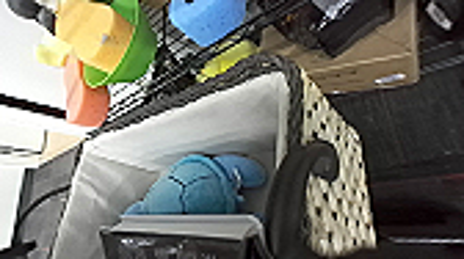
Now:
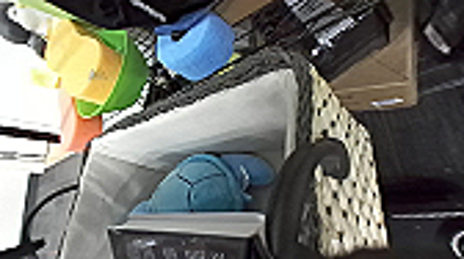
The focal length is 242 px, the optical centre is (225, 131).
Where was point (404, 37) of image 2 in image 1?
[407, 11]
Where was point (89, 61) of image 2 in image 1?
[101, 26]
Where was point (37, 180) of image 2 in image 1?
[32, 175]
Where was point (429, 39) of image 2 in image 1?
[431, 17]
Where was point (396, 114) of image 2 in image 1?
[396, 99]
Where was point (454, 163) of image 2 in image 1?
[453, 145]
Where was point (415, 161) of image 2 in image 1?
[415, 144]
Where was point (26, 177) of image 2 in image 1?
[20, 173]
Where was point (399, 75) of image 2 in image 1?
[402, 48]
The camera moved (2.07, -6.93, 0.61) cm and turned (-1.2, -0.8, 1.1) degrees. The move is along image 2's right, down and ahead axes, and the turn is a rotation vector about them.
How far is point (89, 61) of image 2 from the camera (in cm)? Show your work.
Match in image 1: (101, 26)
Lens distortion: small
Without the rotation = (101, 26) rotated by (1.2, 0.8, -1.1) degrees = (102, 23)
Shift in y = 23 - 61 = -38 px
Pixels from centre = 23 - 131 = -108 px
Depth = (focal length * move down - pixels from centre * move ahead) / shift = (242 * (-6.93) - (-108) * 0.61) / (-38) = (-1677.06 - (-65.88)) / (-38) = -1611.18 / (-38) = 42.4 cm
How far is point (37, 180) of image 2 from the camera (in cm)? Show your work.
Match in image 1: (32, 175)
Lens distortion: small
Without the rotation = (32, 175) rotated by (1.2, 0.8, -1.1) degrees = (39, 173)
Shift in y = 173 - 180 = -7 px, too small to triangulate
Estimated depth ≈ 265.5 cm
